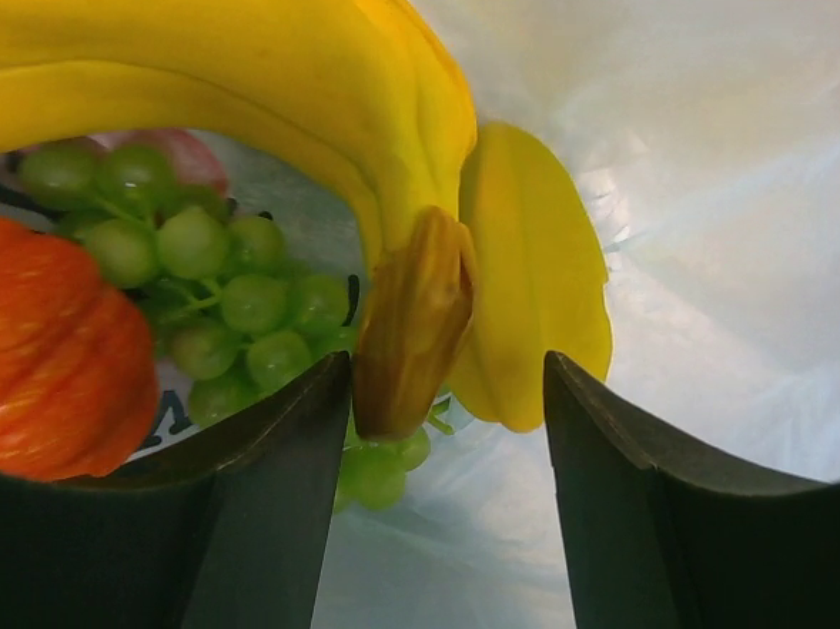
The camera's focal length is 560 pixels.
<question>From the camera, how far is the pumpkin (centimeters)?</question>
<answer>12.1 centimetres</answer>
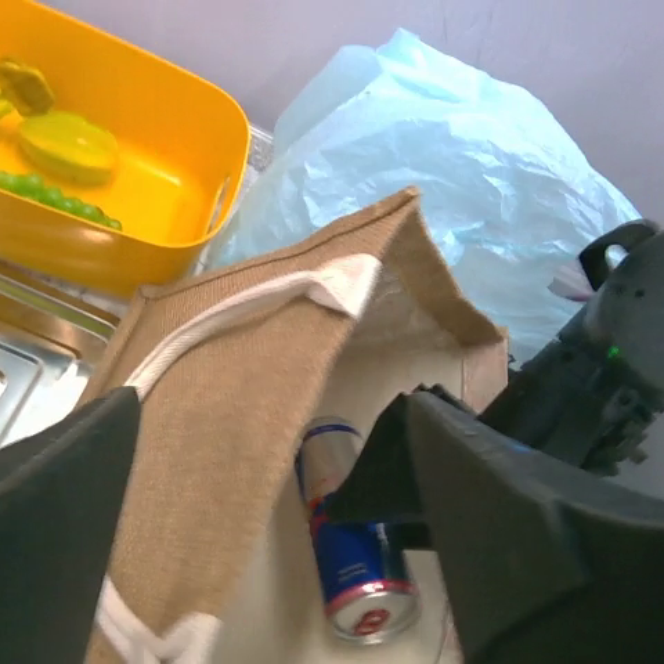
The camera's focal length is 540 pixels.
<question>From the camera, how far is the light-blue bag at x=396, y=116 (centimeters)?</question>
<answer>41.0 centimetres</answer>
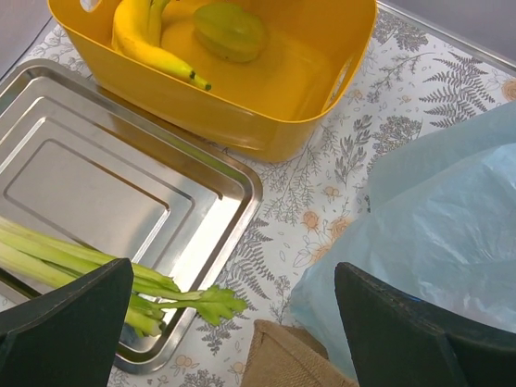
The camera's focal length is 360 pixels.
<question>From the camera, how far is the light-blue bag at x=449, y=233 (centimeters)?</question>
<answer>18.0 centimetres</answer>
